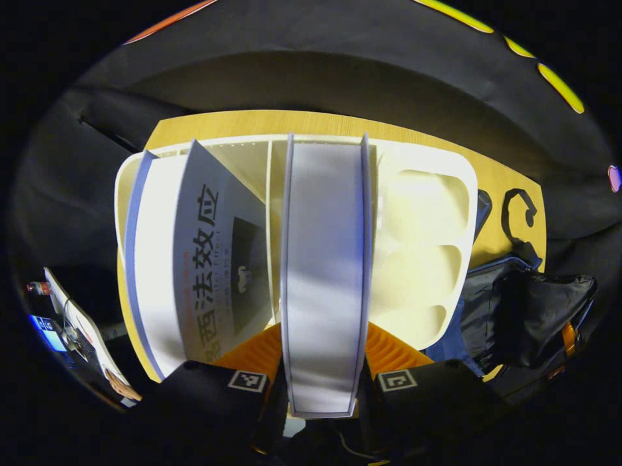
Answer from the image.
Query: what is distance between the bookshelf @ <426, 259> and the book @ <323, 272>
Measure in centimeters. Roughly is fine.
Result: ~10 centimeters
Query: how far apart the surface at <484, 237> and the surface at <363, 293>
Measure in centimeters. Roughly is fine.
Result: ~42 centimeters
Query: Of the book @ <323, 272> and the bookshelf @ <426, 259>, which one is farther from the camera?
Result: the bookshelf
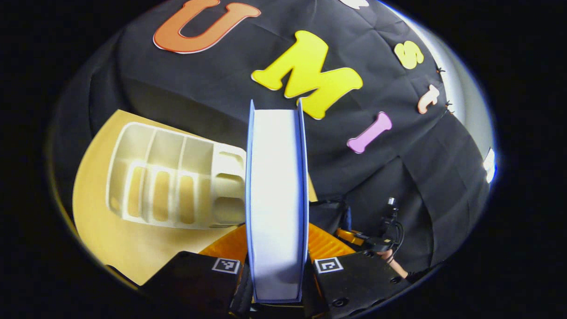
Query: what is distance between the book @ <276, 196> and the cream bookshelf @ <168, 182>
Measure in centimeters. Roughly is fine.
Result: ~43 centimeters
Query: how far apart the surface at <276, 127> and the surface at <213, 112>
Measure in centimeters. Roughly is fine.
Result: ~47 centimeters
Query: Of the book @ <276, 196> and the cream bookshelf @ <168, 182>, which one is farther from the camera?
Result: the cream bookshelf
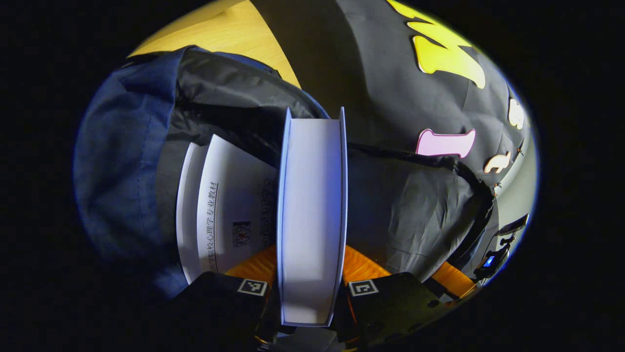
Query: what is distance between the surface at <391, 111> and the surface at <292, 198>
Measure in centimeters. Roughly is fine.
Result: ~44 centimeters
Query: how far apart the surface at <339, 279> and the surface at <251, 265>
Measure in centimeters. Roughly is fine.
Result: ~6 centimeters
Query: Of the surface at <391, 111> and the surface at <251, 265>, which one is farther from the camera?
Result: the surface at <391, 111>
